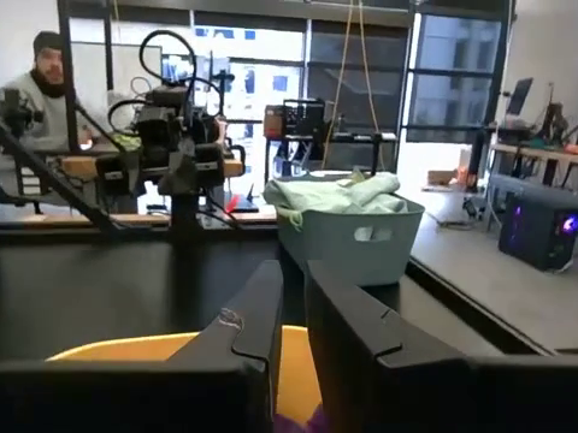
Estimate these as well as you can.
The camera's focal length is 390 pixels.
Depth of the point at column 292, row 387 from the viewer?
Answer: Its depth is about 24.3 cm.
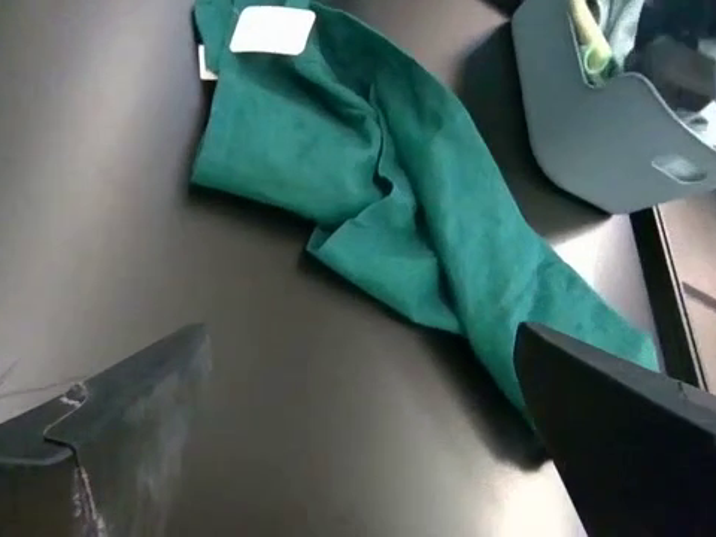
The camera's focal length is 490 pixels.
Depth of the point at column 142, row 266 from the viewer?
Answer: Its depth is about 23.8 cm.
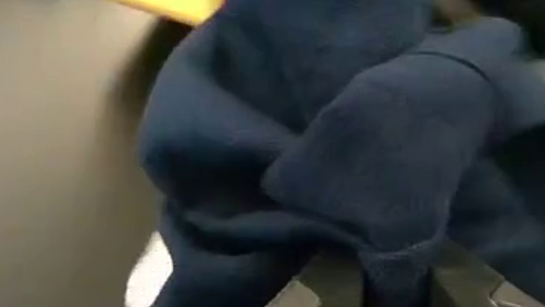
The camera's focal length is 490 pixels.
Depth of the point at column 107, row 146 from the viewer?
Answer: Its depth is about 36.5 cm.
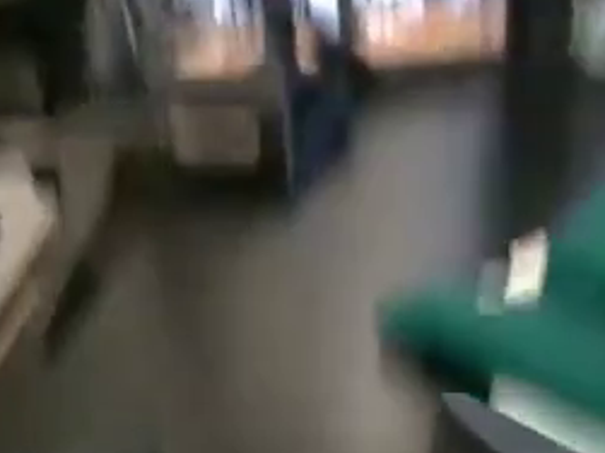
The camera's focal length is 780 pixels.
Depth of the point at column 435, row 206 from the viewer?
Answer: Its depth is about 53.1 cm.
